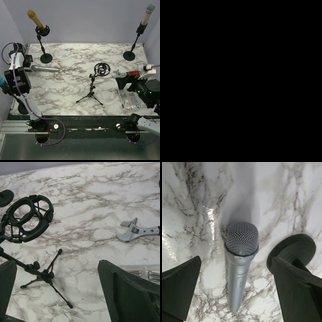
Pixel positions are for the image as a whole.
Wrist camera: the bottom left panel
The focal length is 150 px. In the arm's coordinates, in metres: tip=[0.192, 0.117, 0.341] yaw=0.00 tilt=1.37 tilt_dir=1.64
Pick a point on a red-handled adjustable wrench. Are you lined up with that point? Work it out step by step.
Red-handled adjustable wrench: pixel (151, 231)
Going straight down, the gripper lands at: (97, 301)
Gap right in the picture ≈ 0.193 m
Gap up in the picture ≈ 0.197 m
Picture right, in the arm's axes = (cos(yaw), sin(yaw)) = (cos(0.00), sin(0.00)) = (1.000, 0.000)
Picture up, in the arm's axes = (-sin(yaw), cos(yaw)) = (0.000, 1.000)
Move = gap right · picture right + gap up · picture up = 0.193 · (1.000, 0.000) + 0.197 · (0.000, 1.000) = (0.193, 0.197) m
Target = tip + move = (0.192, 0.117) + (0.193, 0.197) = (0.385, 0.314) m
Distance to move = √(0.193² + 0.197²) = 0.276 m
Lined up (within 0.02 m)? 0.276 ≥ 0.02, so no
